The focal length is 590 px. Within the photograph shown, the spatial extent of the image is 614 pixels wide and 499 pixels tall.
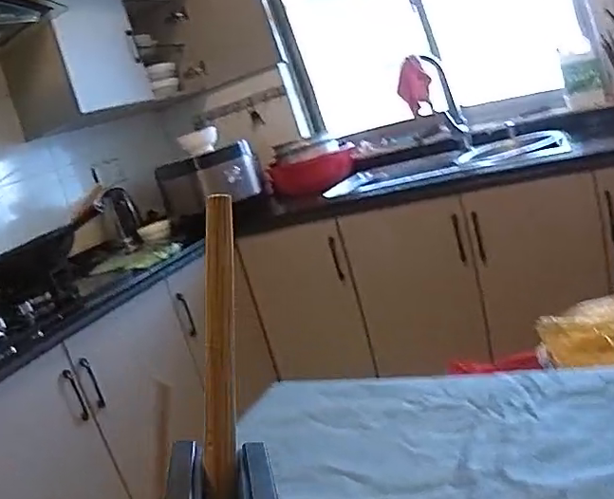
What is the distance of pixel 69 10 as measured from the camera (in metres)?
1.659

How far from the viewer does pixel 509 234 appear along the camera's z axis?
1.475 meters

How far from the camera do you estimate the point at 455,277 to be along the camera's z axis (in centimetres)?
157.8

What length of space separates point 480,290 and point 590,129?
2.105 feet

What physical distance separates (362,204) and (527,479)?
1.228 meters

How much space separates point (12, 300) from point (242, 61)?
1.322m

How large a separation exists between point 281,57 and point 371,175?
24.58 inches

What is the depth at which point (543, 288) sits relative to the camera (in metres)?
1.479

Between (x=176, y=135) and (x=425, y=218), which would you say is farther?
(x=176, y=135)

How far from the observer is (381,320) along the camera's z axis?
67.70 inches

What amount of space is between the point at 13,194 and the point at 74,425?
35.92 inches

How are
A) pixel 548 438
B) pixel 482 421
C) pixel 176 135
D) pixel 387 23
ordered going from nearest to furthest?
1. pixel 548 438
2. pixel 482 421
3. pixel 387 23
4. pixel 176 135

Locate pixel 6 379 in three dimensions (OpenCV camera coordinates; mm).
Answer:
(-596, 256, 1031)

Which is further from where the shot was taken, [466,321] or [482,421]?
[466,321]

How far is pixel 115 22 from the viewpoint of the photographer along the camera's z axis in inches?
72.76

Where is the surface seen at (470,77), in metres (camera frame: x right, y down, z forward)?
(0.605, -0.626, 2.004)

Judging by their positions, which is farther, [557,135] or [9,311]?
[557,135]

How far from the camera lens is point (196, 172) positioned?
172.1 centimetres

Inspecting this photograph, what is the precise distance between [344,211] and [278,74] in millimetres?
806

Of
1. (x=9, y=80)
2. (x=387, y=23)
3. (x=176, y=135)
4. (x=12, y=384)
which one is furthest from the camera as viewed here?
(x=176, y=135)

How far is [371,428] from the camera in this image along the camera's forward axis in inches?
23.13

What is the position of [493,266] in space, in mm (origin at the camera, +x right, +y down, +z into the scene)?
(504, 37, 1519)

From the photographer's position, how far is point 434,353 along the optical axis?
1.682m
